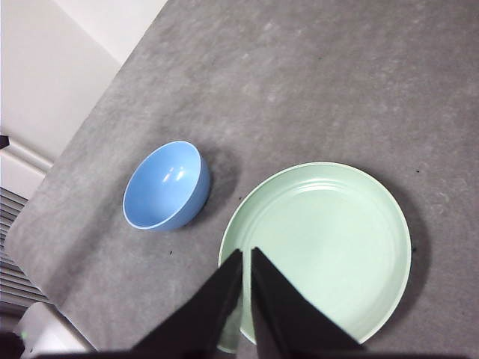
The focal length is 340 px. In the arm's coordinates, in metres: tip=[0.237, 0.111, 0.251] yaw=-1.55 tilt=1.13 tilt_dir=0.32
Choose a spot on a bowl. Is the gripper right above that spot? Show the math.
Bowl: at (167, 191)
Where the gripper would land: below the image
Offset right in the image ≈ -0.258 m
Offset up in the image ≈ 0.249 m
Image right, in the arm's axes = (cos(yaw), sin(yaw)) = (cos(-1.55), sin(-1.55)) = (0.021, -1.000)
Image up, in the arm's axes = (-sin(yaw), cos(yaw)) = (1.000, 0.021)
Move = offset right × image right + offset up × image up = -0.258 × (0.021, -1.000) + 0.249 × (1.000, 0.021) = (0.244, 0.263) m
New position = tip + move = (0.237, 0.111) + (0.244, 0.263) = (0.481, 0.374) m
Length of the move = √(0.244² + 0.263²) = 0.359 m
Lined up (within 0.02 m)? 0.359 ≥ 0.02, so no
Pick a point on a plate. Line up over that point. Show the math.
Plate: at (330, 226)
Where the gripper would land: below the image
Offset right in the image ≈ -0.028 m
Offset up in the image ≈ 0.132 m
Image right, in the arm's axes = (cos(yaw), sin(yaw)) = (cos(-1.55), sin(-1.55)) = (0.021, -1.000)
Image up, in the arm's axes = (-sin(yaw), cos(yaw)) = (1.000, 0.021)
Move = offset right × image right + offset up × image up = -0.028 × (0.021, -1.000) + 0.132 × (1.000, 0.021) = (0.131, 0.031) m
New position = tip + move = (0.237, 0.111) + (0.131, 0.031) = (0.368, 0.142) m
Length of the move = √(0.131² + 0.031²) = 0.135 m
Lined up before the move (within 0.02 m)? 0.135 ≥ 0.02, so no
